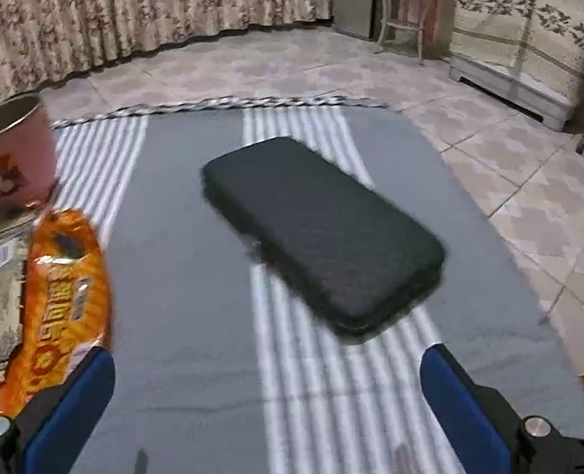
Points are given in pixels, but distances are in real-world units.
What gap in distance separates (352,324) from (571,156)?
5.729ft

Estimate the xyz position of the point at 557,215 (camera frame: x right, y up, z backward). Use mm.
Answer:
(881, 69, -1026)

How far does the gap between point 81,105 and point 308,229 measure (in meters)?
1.80

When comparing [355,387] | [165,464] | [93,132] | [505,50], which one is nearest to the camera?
[165,464]

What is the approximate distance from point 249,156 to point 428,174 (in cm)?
13.7

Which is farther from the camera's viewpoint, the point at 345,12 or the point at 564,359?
the point at 345,12

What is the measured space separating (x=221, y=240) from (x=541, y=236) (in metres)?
1.07

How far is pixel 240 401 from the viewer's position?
0.15 m

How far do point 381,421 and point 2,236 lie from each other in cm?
26.0

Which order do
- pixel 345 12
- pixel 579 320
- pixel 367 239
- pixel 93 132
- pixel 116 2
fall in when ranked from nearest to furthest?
pixel 367 239 < pixel 93 132 < pixel 579 320 < pixel 116 2 < pixel 345 12

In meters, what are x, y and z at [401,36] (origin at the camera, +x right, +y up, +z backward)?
(0.761, 1.348, -2.232)

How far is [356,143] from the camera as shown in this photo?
0.30 m

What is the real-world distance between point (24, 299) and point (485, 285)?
26.3 centimetres

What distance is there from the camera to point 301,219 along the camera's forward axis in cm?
21.0

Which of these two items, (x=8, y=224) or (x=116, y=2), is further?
(x=116, y=2)

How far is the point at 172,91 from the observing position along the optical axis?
160.6 cm

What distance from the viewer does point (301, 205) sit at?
21.7 centimetres

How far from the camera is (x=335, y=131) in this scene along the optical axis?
0.31 m

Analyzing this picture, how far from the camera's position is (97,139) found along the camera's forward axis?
0.30 metres

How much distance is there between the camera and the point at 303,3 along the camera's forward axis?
2429 mm

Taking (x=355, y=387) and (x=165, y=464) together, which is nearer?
(x=165, y=464)

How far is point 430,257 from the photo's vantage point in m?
0.19

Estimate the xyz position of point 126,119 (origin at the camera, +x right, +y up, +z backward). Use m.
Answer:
(-0.153, 0.111, -0.318)
